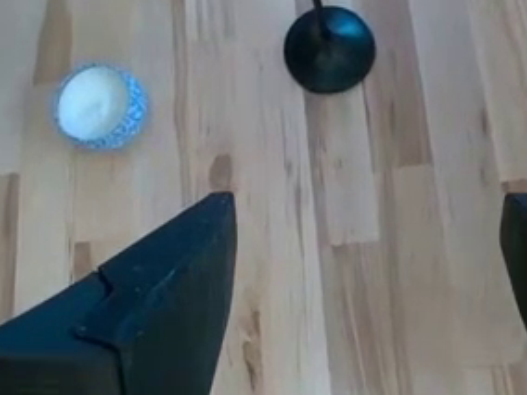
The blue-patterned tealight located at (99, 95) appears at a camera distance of 43.7 cm.
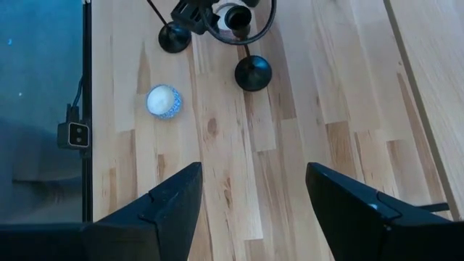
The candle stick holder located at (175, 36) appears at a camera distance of 46.3 cm.
